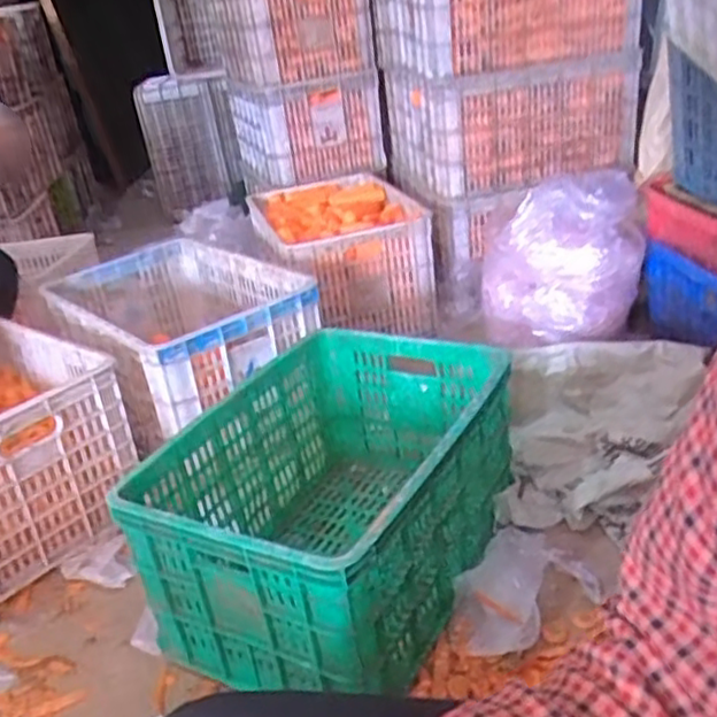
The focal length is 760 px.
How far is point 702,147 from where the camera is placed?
4.078 ft

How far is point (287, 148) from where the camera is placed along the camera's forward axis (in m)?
2.01

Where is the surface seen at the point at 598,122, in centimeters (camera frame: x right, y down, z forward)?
(54.1, -53.3, 171.2)

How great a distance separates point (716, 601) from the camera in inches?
11.36

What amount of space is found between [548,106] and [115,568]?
1.30 meters

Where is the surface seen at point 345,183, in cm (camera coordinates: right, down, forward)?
(-3.5, -45.9, 198.7)

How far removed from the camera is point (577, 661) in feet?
1.17

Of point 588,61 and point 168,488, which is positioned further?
point 588,61

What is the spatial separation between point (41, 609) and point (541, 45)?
4.758ft

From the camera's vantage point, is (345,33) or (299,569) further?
(345,33)

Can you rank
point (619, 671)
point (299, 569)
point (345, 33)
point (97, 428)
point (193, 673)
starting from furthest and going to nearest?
point (345, 33)
point (97, 428)
point (193, 673)
point (299, 569)
point (619, 671)

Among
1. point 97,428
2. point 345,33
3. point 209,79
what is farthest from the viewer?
point 209,79

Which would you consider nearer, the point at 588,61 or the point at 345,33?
the point at 588,61

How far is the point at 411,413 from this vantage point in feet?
4.00

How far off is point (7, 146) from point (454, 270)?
1.77m

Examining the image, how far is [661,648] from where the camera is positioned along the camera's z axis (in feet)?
1.06

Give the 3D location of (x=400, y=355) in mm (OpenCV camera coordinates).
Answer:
(65, -4, 1179)

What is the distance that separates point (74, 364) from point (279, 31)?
1066 millimetres

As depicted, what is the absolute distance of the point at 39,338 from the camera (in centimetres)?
137.9

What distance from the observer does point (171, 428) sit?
1285 mm

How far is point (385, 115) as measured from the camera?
1.98m

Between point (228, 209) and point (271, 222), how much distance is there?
61.5 centimetres

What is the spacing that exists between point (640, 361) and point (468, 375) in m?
0.29
